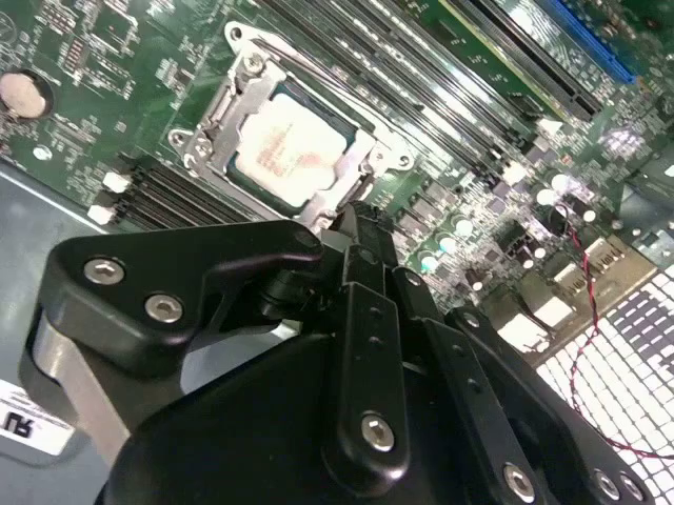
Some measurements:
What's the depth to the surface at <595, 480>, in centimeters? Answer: 7.6 cm
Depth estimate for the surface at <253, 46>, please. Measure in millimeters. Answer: 178 mm
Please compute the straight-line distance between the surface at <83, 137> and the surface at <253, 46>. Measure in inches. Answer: 3.8 in
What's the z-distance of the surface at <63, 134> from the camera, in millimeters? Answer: 201 mm
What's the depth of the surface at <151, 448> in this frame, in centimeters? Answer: 5.3 cm
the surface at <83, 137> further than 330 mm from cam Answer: no
